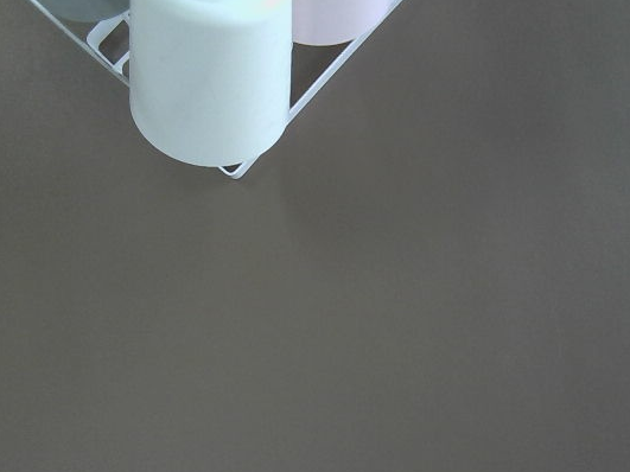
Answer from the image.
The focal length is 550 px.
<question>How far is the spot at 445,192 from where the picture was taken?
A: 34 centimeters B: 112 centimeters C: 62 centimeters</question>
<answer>A: 34 centimeters</answer>
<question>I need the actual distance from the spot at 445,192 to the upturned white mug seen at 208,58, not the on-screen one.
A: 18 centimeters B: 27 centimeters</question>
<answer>A: 18 centimeters</answer>
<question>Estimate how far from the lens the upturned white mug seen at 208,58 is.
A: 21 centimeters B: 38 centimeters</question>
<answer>A: 21 centimeters</answer>
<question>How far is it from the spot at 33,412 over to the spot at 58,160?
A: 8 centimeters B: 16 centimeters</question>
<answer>B: 16 centimeters</answer>
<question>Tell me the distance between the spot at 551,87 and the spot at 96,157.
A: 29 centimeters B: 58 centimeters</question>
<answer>A: 29 centimeters</answer>
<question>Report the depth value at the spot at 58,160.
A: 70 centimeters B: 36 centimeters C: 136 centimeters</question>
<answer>B: 36 centimeters</answer>
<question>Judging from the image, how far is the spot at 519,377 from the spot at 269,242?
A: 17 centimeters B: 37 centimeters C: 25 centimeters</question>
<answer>A: 17 centimeters</answer>
